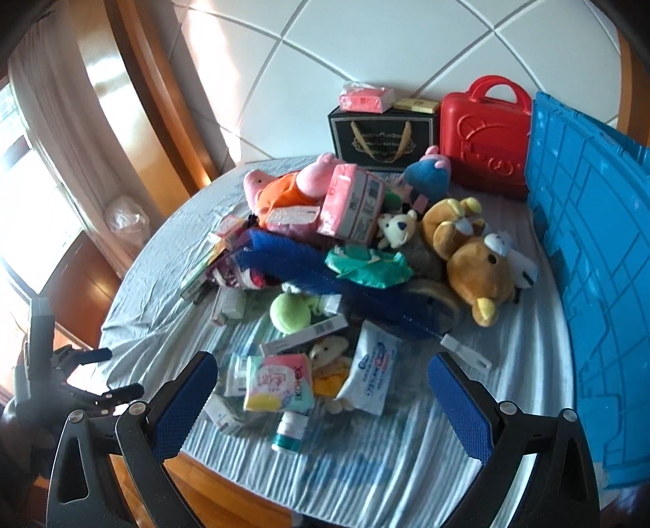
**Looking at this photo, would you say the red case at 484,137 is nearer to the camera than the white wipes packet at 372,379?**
no

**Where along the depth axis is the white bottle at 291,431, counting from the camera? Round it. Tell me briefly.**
Estimated at 28 cm.

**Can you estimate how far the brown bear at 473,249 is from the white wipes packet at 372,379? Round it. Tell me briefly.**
22 cm or so.

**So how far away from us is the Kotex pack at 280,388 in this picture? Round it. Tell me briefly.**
29 cm from the camera.

